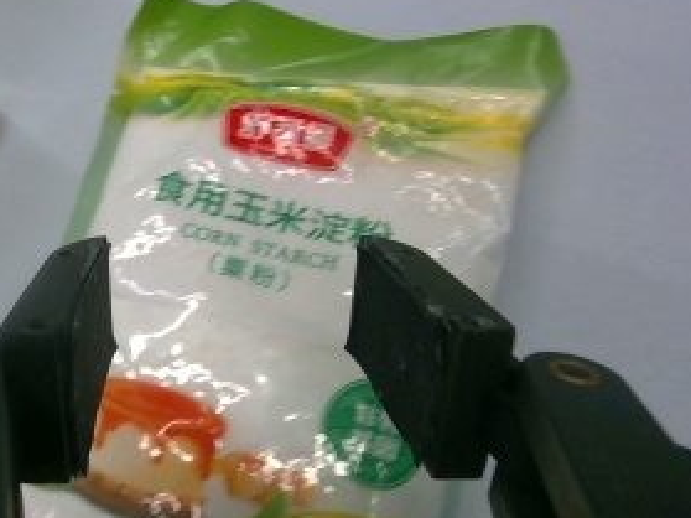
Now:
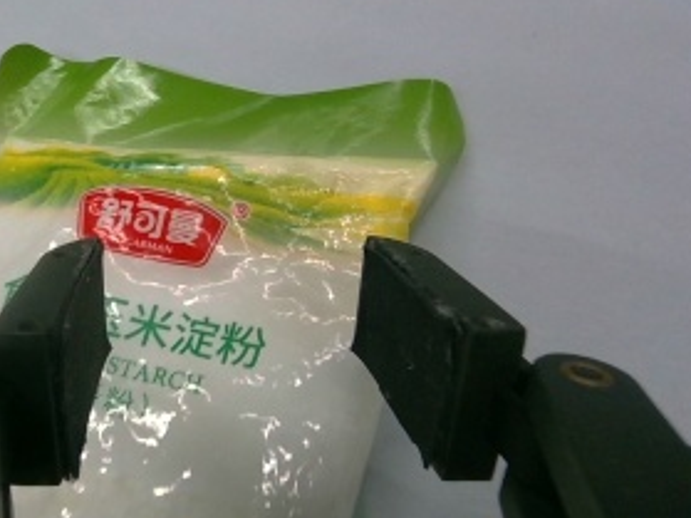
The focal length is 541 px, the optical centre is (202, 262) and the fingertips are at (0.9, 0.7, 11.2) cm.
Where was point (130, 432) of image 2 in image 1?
[276, 299]
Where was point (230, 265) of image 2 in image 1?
[360, 171]
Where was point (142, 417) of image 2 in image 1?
[285, 288]
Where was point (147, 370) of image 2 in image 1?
[287, 251]
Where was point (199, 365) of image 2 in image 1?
[333, 249]
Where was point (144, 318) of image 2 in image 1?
[282, 211]
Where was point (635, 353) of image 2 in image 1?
out of view
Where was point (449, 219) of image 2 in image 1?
[559, 135]
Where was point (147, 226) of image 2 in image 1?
[285, 136]
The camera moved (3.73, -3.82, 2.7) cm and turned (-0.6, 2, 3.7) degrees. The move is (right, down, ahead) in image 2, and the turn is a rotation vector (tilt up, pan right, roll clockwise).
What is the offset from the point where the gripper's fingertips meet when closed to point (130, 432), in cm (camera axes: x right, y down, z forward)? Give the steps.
In image 1: (276, 299)
Lens distortion: small
Without the rotation = (276, 299) rotated by (0.6, -2, -3.7) degrees = (259, 289)
Disparity in y = 289 - 432 = -143 px
Pixels from centre = 289 - 262 = 27 px
Depth = (focal length * move down - pixels from centre * move ahead) / disparity = (541 * (-3.82) - 27 * 2.7) / (-143) = (-2066.62 - 72.9) / (-143) = -2139.52 / (-143) = 15.0 cm
Right of the camera = (x - centre x) * depth / focal length = (130 - 202) * 15.0 / 541 = -2.0 cm
Down from the camera = (y - centre y) * depth / focal length = (432 - 262) * 15.0 / 541 = 4.7 cm
Offset = (right, down, depth) - fingertips = (-2.0, 4.7, 15.0) - (0.9, 0.7, 11.2) = (-2.9, 4.0, 3.8) cm
If I closed now, would that point be between the fingertips? no
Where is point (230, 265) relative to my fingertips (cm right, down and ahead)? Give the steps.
In image 1: (360, 171)
Lens distortion: small
Without the rotation = (360, 171) rotated by (0.6, -2, -3.7) degrees = (334, 157)
Disparity in y = 157 - 265 = -108 px
Pixels from centre = 157 - 262 = -105 px
Depth = (focal length * move down - pixels from centre * move ahead) / disparity = (541 * (-3.82) - (-105) * 2.7) / (-108) = (-2066.62 - (-283.5)) / (-108) = -1783.12 / (-108) = 16.5 cm
Right of the camera = (x - centre x) * depth / focal length = (230 - 202) * 16.5 / 541 = 0.9 cm
Down from the camera = (y - centre y) * depth / focal length = (265 - 262) * 16.5 / 541 = 0.1 cm
Offset = (right, down, depth) - fingertips = (0.9, 0.1, 16.5) - (0.9, 0.7, 11.2) = (0.0, -0.6, 5.3) cm
If I closed now, would that point be between the fingertips? no
